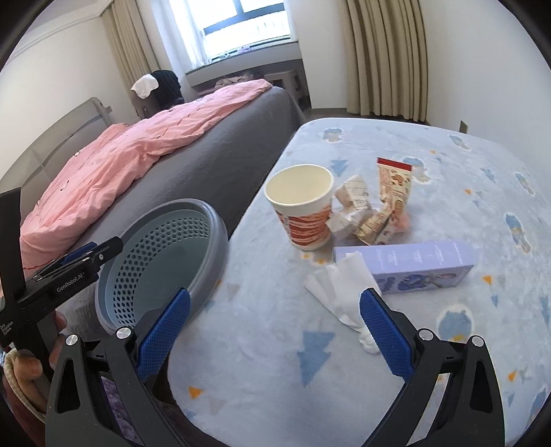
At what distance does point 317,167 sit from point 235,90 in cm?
82.1

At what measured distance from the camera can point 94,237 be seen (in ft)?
1.148

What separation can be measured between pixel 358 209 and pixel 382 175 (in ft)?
0.187

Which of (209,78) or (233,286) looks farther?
(209,78)

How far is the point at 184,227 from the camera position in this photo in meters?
0.404

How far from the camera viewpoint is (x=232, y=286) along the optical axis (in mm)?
238

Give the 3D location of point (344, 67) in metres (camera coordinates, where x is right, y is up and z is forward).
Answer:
(0.578, 1.327, 1.382)

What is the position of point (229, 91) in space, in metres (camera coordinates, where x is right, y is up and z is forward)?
(-0.211, 0.612, 0.829)

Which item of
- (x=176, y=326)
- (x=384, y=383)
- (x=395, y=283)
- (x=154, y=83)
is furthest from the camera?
(x=154, y=83)

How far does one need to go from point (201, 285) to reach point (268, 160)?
70.3 centimetres

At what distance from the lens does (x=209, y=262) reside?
0.243 m

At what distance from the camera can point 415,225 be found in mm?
239

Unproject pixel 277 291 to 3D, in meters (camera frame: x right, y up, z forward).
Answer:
(0.003, -0.073, 0.223)

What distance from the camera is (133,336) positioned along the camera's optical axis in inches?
2.38

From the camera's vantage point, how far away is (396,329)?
7.0 centimetres

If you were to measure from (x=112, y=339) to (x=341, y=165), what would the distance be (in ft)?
1.270

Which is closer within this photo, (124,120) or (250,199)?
(250,199)

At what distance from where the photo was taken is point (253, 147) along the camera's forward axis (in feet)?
2.406

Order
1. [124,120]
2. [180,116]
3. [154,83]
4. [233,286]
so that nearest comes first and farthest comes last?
[233,286]
[180,116]
[154,83]
[124,120]

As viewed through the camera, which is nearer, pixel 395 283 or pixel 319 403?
pixel 319 403

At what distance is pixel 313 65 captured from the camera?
4.812 feet

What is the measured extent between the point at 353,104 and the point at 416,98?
22.13 inches

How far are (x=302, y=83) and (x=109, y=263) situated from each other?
2.215 metres
